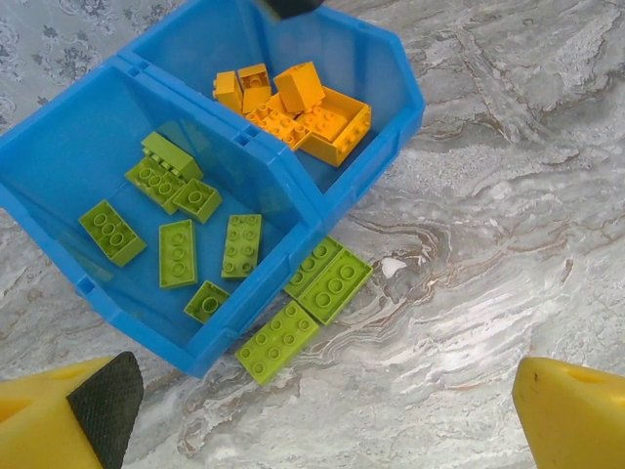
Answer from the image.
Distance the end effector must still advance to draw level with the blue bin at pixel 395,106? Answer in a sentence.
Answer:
The gripper's remaining advance to be level with the blue bin at pixel 395,106 is 31.3 centimetres.
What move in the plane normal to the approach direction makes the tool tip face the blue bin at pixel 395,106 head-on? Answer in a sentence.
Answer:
Getting the TCP in line with the blue bin at pixel 395,106 takes 7.0 centimetres to the right and 2.5 centimetres up.
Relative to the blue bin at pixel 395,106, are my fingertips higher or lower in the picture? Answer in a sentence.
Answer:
The fingertips are lower in the picture.
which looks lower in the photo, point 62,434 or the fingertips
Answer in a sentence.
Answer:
Point 62,434 is lower in the photo.
